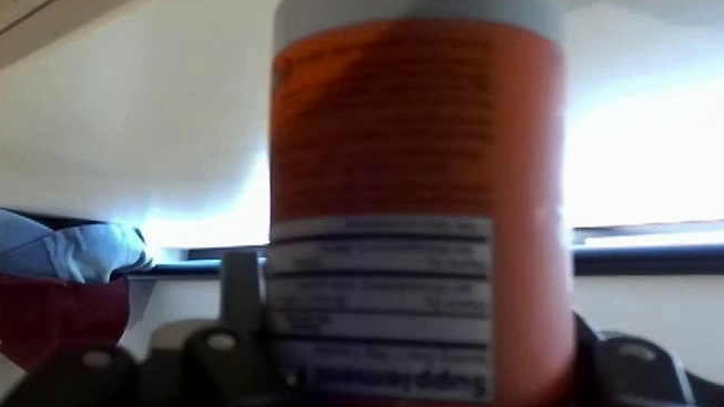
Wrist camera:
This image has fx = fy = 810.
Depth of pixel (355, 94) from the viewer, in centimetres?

Depth: 12.6 centimetres.

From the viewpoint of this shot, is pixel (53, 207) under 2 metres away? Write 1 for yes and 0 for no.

1

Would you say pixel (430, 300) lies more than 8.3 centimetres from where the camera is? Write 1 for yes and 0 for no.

1

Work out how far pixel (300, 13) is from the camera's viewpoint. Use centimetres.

13.7 centimetres.

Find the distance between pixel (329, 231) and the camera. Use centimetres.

It's about 12.5 centimetres away.

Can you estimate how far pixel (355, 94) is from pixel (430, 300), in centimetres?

roughly 3.3 centimetres

